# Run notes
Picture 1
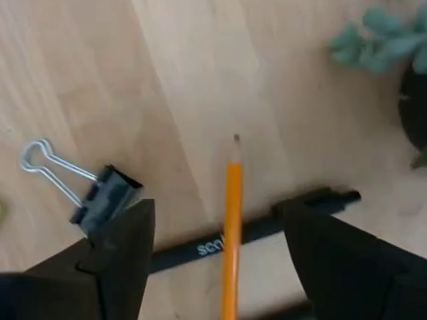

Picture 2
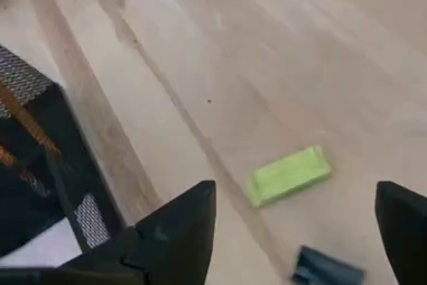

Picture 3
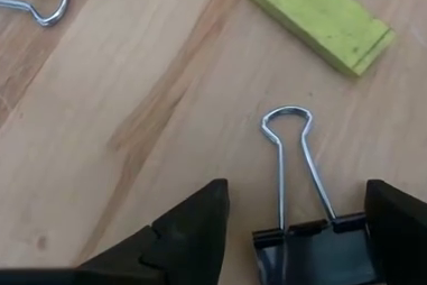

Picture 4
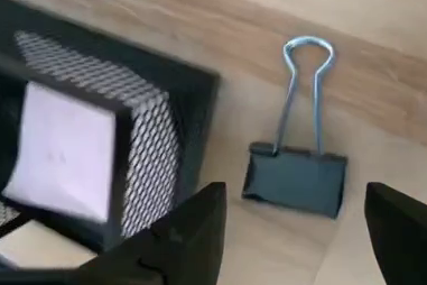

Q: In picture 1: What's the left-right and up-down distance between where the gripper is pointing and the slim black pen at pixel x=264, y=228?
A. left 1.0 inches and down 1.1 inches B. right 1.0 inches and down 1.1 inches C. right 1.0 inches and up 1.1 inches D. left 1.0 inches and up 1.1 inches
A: B
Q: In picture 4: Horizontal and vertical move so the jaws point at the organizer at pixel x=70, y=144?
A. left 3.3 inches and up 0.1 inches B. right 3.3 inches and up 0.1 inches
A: A
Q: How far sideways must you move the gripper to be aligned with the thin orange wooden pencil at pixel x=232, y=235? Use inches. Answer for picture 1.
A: Right 0.4 inches
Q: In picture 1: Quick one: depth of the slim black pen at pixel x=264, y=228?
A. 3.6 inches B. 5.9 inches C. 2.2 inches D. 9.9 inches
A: B
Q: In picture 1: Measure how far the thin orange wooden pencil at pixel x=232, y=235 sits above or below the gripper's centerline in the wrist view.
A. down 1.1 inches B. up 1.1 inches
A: A
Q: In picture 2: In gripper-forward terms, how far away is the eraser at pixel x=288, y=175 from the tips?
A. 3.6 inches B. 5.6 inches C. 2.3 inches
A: A
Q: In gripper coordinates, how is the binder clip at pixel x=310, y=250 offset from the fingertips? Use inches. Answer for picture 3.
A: Right 0.1 inches, down 0.4 inches and back 0.5 inches
